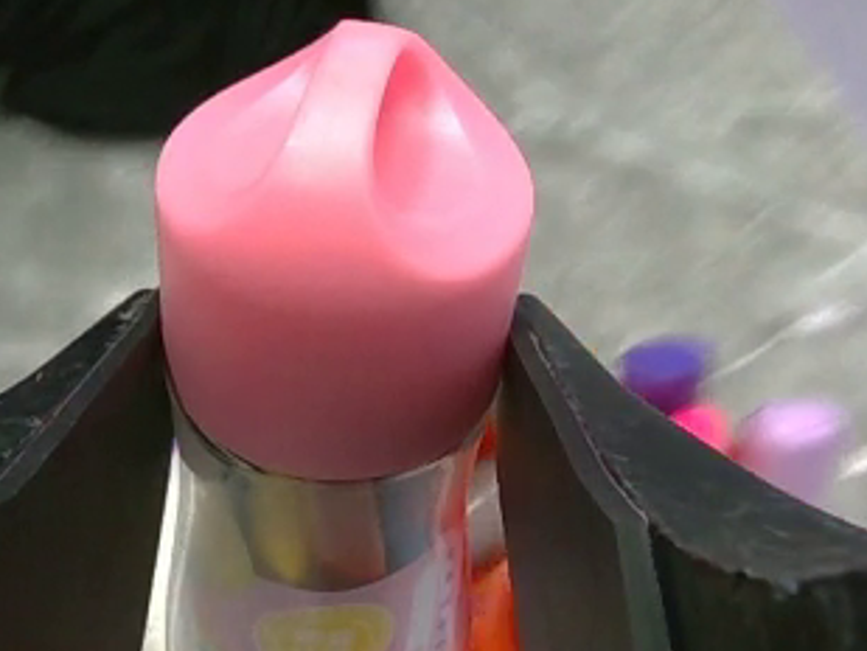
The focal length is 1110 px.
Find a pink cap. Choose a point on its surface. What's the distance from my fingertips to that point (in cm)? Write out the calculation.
Where the fingertips would meet: at (332, 321), depth ≈ 14.9 cm
Pink cap: at (346, 192), depth ≈ 11.2 cm
Ahead = object depth - fingertip depth = 11.2 - 14.9 = -3.7 cm
Right of the fingertips ≈ 0.3 cm
Down from the fingertips ≈ -1.8 cm
Distance = √(ahead² + right² + down²) = √((-3.7)² + 0.3² + (-1.8)²) = 4.1 cm
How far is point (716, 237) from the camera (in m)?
0.468
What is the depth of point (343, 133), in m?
0.115
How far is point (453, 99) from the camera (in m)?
0.127
